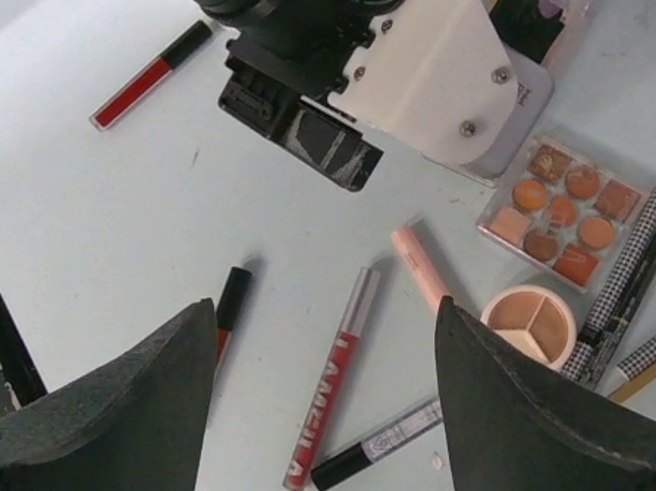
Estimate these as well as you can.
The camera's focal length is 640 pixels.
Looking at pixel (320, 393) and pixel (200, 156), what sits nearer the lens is pixel (320, 393).
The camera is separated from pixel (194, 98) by 16.9 inches.
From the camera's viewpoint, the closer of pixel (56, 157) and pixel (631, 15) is pixel (631, 15).
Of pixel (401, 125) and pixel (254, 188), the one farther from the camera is pixel (254, 188).
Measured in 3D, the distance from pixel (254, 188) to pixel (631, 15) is 9.8 inches.
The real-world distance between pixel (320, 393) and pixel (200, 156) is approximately 6.9 inches.
